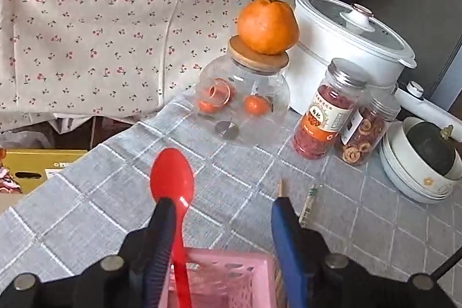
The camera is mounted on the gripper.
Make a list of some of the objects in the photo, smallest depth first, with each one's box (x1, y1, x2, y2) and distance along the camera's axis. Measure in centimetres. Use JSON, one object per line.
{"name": "clear glass jar", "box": [293, 58, 368, 160], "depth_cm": 35.2}
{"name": "white bowl", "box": [381, 134, 449, 203], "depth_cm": 39.3}
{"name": "white bowl", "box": [379, 137, 441, 204], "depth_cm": 41.5}
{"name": "clear glass jar", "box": [336, 86, 401, 165], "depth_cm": 42.1}
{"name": "clear glass jar", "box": [193, 43, 290, 147], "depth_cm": 48.2}

